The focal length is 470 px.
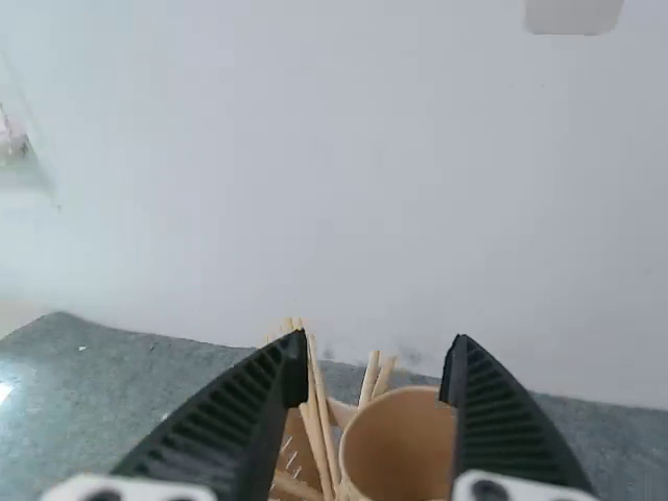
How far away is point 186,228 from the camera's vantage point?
50.9 cm

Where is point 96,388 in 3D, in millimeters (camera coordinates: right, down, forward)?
(-266, 163, 544)

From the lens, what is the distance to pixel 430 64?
33.5cm

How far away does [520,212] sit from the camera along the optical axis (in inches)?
14.74

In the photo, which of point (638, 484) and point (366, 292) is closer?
point (638, 484)

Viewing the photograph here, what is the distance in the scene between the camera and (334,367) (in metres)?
0.524

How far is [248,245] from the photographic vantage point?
19.53 inches

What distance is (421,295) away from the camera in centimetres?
45.7

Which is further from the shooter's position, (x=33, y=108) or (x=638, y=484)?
(x=33, y=108)

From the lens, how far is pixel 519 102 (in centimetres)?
33.1

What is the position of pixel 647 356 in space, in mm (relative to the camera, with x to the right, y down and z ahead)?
(265, 92, 396)

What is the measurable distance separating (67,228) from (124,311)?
0.129 metres

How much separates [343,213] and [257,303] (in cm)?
17.4

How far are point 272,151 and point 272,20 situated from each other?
10.7cm

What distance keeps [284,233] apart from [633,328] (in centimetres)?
31.5

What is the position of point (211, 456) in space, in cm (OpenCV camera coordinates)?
(-2.0, 3.6, 8.2)

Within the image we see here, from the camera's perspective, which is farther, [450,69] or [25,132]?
[25,132]

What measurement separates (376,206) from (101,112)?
274 millimetres

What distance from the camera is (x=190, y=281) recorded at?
0.558 metres

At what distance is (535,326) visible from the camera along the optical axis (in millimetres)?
427

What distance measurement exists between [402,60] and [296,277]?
247 millimetres
